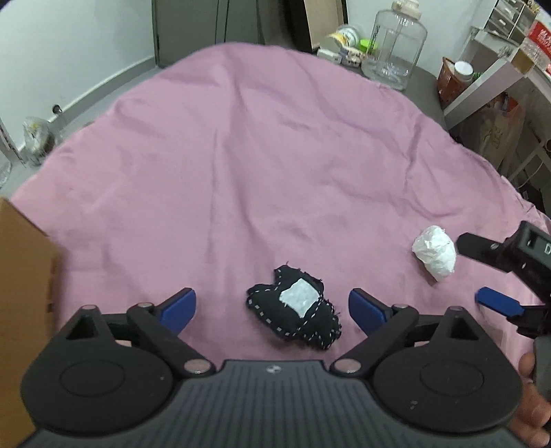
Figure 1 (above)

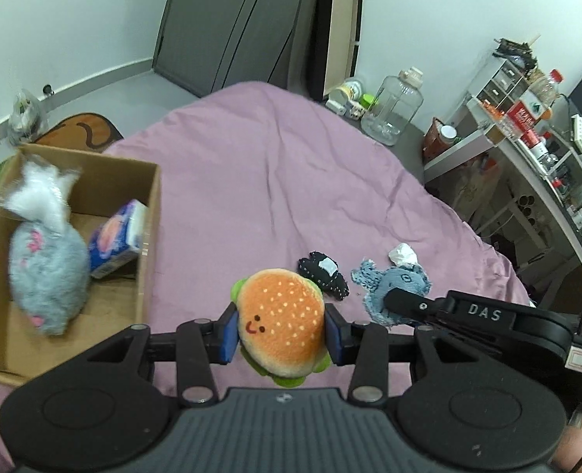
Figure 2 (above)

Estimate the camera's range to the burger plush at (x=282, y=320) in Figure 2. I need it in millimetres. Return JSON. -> {"estimate_mm": 124}
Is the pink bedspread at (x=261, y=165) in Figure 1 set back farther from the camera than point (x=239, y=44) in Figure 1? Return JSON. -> {"estimate": false}
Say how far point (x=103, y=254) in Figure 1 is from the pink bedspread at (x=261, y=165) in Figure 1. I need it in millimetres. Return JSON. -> {"estimate_mm": 165}
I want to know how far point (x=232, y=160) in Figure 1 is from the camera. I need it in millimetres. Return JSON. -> {"estimate_mm": 235}
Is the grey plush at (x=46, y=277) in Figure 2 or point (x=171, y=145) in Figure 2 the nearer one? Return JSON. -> {"estimate": "grey plush at (x=46, y=277) in Figure 2"}
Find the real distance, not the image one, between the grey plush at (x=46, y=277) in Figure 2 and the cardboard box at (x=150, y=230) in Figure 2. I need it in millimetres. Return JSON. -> {"estimate_mm": 97}
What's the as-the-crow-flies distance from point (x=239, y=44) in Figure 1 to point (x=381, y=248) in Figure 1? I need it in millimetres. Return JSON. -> {"estimate_mm": 416}
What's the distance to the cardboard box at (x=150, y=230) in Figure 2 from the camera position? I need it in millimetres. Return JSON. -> {"estimate_mm": 201}
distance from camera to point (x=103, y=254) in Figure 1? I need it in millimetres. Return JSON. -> {"estimate_mm": 178}
